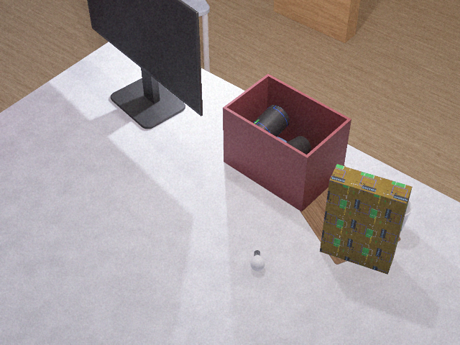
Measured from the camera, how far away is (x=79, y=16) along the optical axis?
418.6 centimetres

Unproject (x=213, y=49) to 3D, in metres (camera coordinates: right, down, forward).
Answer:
(-0.089, -0.676, 3.963)

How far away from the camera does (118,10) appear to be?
7.242ft

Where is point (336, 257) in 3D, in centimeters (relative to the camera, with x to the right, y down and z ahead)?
(28.5, 22.9, 194.7)

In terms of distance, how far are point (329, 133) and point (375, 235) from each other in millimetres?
387

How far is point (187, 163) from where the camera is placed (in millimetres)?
2195

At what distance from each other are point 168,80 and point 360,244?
0.76m

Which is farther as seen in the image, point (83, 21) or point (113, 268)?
point (83, 21)

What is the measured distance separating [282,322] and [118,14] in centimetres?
106.4

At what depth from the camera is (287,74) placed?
150.00 inches

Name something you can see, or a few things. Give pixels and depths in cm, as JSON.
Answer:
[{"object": "bulb", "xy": [257, 261], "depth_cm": 189.5}]

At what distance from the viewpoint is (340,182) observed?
5.725ft

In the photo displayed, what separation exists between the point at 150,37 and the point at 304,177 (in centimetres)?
62.5

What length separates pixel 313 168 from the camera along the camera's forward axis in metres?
1.97

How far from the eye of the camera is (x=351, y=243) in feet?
6.17

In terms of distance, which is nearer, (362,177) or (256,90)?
(362,177)

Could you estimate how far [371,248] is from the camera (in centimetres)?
186.2

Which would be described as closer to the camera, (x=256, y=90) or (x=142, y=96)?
(x=256, y=90)
